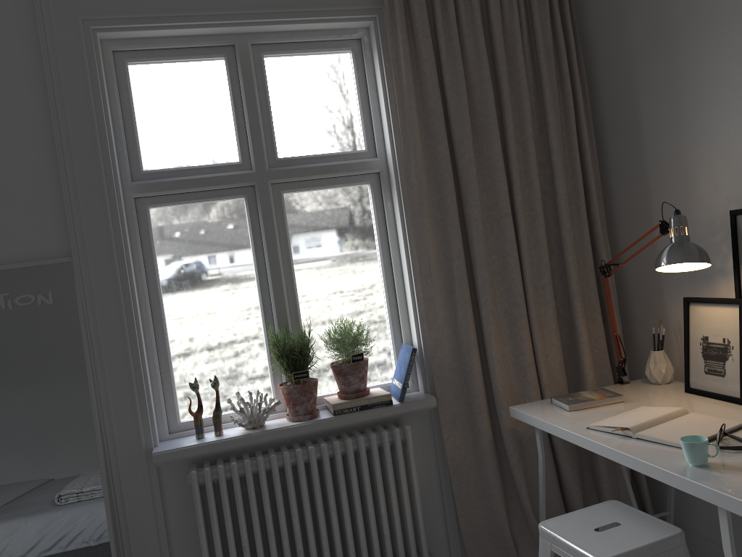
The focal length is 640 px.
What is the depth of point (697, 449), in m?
1.557
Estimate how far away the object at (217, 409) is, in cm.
241.3
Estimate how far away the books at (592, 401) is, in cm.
231.3
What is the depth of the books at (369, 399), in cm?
255.0
